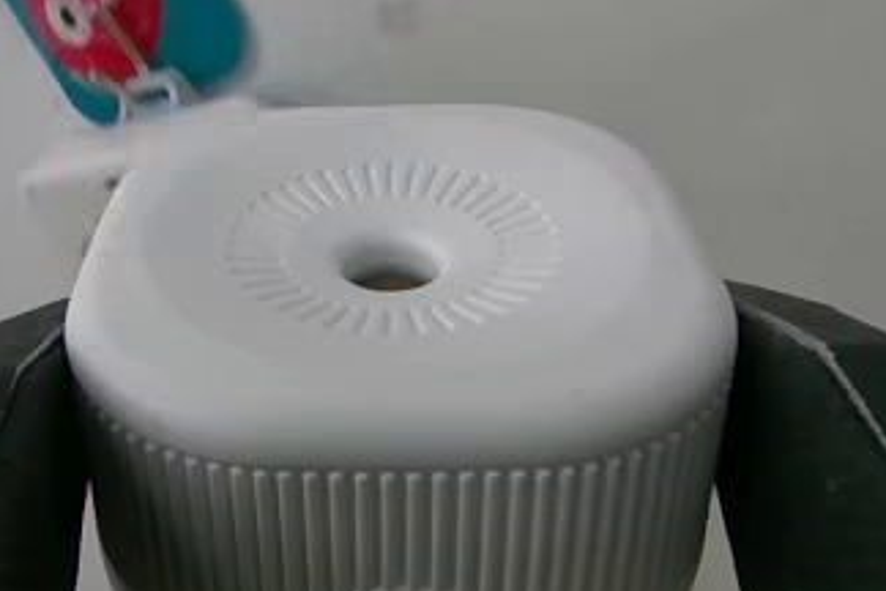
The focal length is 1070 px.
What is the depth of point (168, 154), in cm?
11.2
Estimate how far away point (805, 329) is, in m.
0.080
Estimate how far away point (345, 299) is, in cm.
8.7
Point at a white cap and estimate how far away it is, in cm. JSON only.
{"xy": [400, 357], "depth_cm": 7.8}
